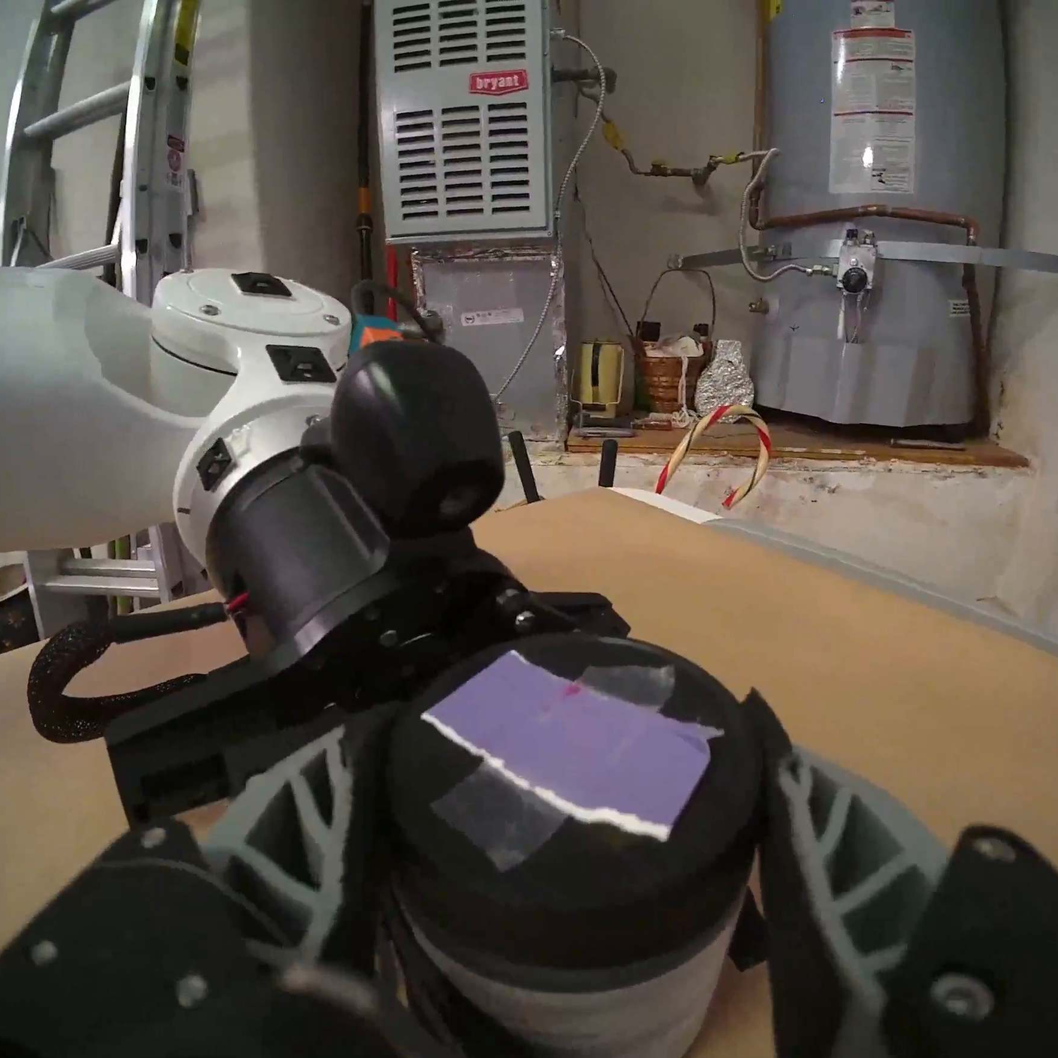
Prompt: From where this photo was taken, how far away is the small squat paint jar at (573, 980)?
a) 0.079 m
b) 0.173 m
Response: a)

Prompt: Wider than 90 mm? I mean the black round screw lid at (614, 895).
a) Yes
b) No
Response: b)

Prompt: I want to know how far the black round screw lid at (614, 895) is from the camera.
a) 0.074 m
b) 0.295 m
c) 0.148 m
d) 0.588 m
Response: a)

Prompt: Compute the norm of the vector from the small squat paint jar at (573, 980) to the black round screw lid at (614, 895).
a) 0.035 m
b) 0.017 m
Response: b)

